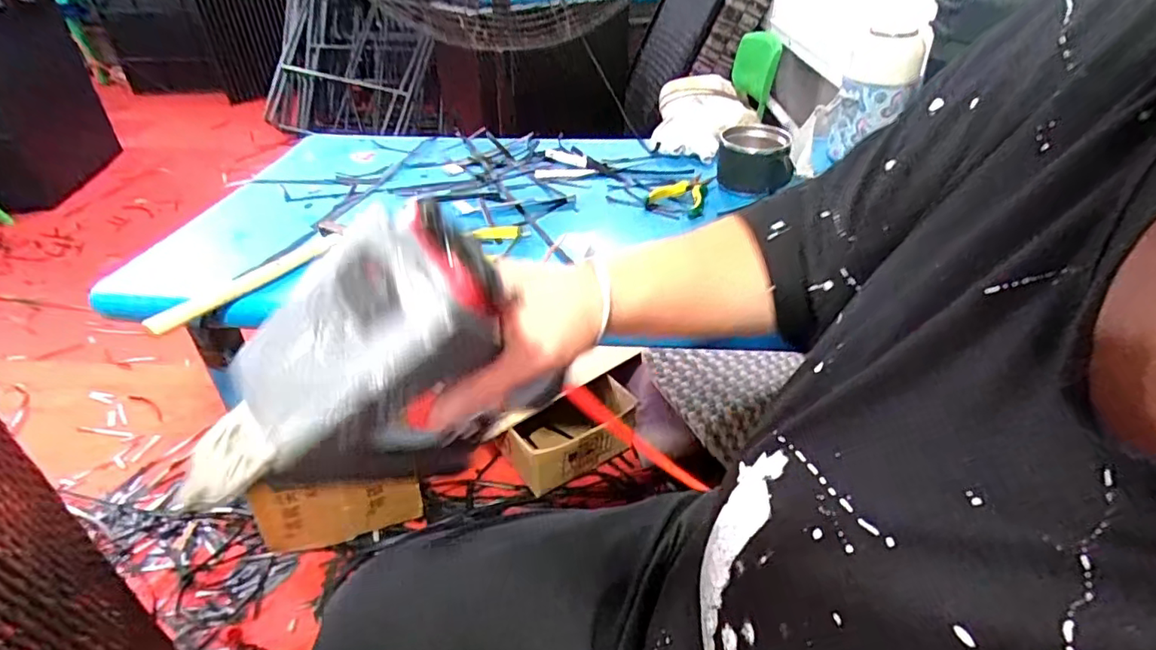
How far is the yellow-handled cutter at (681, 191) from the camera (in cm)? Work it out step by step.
Opposite edges: (646, 196), (706, 196)
Physical size across the view: about 9.3 cm
Size in pixels = 706 - 646 = 60 px
Focal length: about 560 px
Distance = focal length * physical size / size in pixels = 560 * 9.3 / 60 = 86.8 cm
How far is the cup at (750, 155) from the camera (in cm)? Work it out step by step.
Opposite edges: (716, 168), (794, 168)
Physical size across the view: about 12.1 cm
Size in pixels = 794 - 716 = 78 px
Distance = focal length * physical size / size in pixels = 560 * 12.1 / 78 = 86.9 cm
